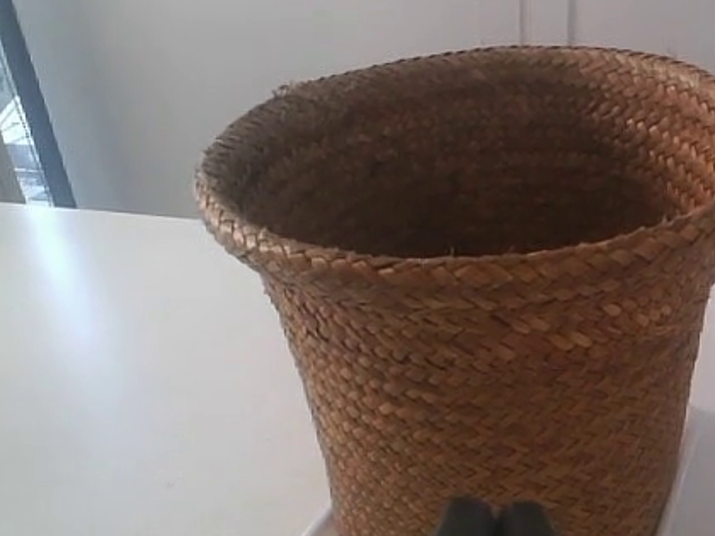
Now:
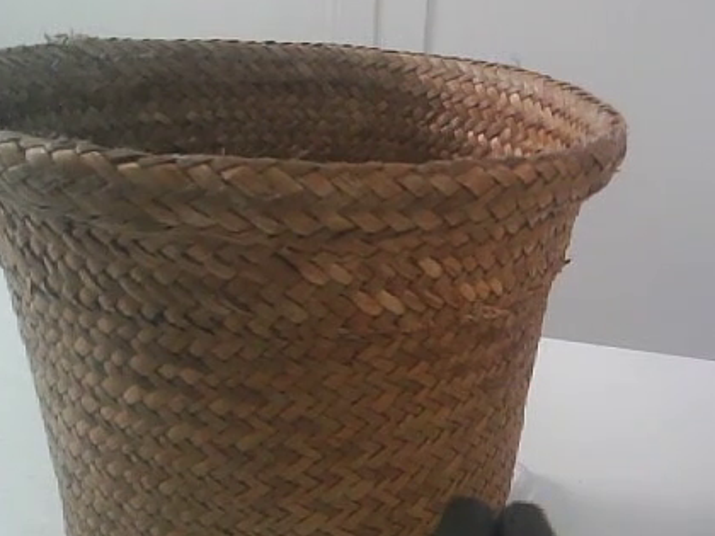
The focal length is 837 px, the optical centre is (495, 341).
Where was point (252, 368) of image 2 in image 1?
[476, 392]
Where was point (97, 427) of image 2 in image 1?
[359, 428]
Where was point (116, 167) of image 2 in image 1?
[378, 272]
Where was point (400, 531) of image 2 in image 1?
[592, 498]
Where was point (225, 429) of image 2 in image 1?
[457, 433]
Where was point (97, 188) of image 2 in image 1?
[366, 288]
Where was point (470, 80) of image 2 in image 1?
[629, 72]
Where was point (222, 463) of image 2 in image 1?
[455, 456]
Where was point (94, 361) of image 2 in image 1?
[356, 384]
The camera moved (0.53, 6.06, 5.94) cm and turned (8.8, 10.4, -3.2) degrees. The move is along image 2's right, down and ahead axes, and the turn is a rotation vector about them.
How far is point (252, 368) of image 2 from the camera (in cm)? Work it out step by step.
In image 1: (476, 392)
Lens distortion: small
With the camera's turn undone = (476, 392) rotated by (-8.8, -10.4, 3.2) degrees = (313, 521)
Parallax in y = 521 - 368 = 153 px
Pixels from centre = 521 - 341 = 180 px
Depth = (focal length * move down - pixels from centre * move ahead) / parallax = (837 * 6.06 - 180 * 5.94) / 153 = (5072.22 - 1069.2) / 153 = 4003.02 / 153 = 26.2 cm
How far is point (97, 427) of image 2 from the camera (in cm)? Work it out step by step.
In image 1: (359, 428)
Lens distortion: small
With the camera's turn undone = (359, 428) rotated by (-8.8, -10.4, 3.2) degrees = (181, 556)
Parallax in y = 556 - 427 = 129 px
Pixels from centre = 556 - 341 = 215 px
Depth = (focal length * move down - pixels from centre * move ahead) / parallax = (837 * 6.06 - 215 * 5.94) / 129 = (5072.22 - 1277.1) / 129 = 3795.12 / 129 = 29.4 cm
